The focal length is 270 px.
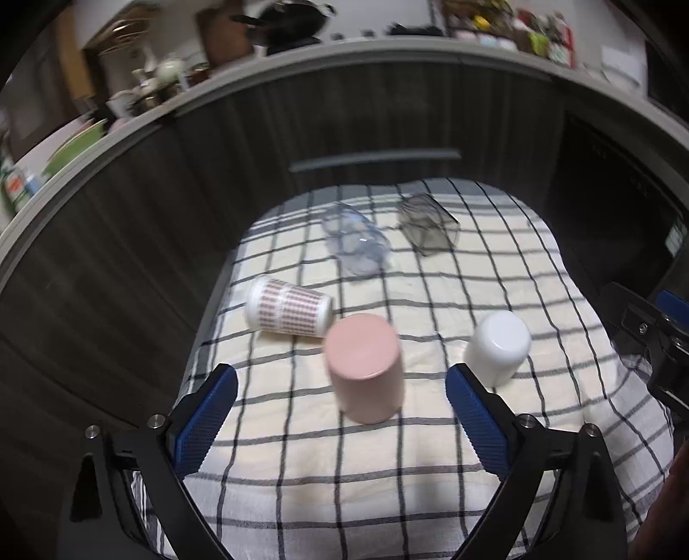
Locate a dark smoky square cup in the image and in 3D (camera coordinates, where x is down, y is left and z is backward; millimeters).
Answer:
(426,226), at (-92, -119, -353)

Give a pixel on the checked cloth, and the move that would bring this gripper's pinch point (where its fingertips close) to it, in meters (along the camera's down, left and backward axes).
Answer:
(387,465), offset (0.132, -0.045, -0.084)

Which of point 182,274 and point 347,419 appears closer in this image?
point 347,419

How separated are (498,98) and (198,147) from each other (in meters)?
1.027

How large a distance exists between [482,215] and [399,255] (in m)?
0.195

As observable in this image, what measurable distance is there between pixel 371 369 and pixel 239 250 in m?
0.386

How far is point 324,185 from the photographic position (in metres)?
0.888

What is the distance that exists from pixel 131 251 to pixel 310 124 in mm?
657

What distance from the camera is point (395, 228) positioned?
435 millimetres

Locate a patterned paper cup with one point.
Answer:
[288, 310]

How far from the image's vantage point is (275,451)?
0.237 metres

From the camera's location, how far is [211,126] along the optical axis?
685 mm

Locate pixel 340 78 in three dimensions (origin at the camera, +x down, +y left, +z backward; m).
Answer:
(-0.619, 0.002, -0.582)

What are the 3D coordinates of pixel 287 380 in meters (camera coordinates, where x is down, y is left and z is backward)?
(0.102, 0.063, -0.291)

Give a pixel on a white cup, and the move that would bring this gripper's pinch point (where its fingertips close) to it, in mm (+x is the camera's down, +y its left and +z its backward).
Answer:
(497, 348), offset (17, -144, -80)

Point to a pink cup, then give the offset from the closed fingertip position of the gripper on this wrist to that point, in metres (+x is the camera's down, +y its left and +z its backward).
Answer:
(364, 366), offset (0.017, -0.016, -0.049)

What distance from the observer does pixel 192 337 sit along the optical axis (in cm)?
83.4

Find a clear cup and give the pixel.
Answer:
(357,245)

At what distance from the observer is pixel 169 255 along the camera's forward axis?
733 millimetres

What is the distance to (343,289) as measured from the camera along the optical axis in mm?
368

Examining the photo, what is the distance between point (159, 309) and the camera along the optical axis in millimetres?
679

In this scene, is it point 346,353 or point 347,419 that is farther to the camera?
point 347,419

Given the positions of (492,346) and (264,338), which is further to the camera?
(264,338)
